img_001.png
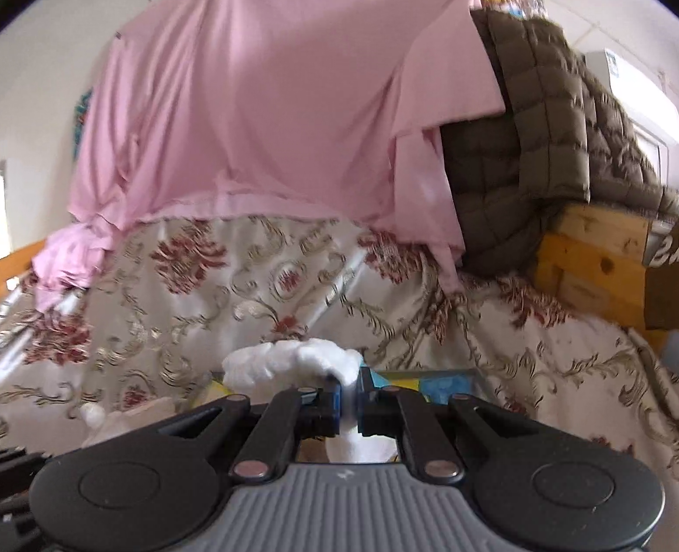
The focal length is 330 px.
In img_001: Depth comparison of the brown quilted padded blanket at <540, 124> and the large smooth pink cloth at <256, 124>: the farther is the large smooth pink cloth.
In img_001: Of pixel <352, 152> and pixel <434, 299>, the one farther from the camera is pixel <352, 152>.
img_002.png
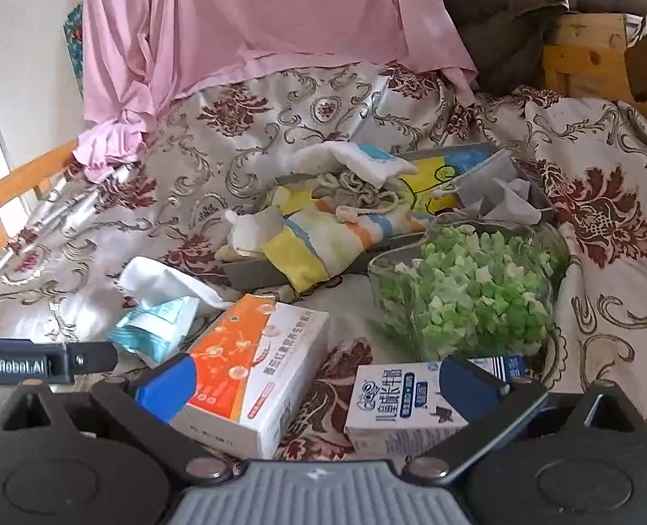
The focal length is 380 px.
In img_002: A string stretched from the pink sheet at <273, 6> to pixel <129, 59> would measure 19.2 inches.
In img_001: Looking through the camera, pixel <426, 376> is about 15.3 inches away.
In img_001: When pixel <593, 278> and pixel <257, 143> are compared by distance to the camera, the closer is pixel <593, 278>.
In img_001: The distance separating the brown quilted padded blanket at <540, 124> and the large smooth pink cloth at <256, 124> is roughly 27.6 inches.
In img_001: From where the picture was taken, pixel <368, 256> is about 21.8 inches away.
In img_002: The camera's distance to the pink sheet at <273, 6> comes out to 35.7 inches.
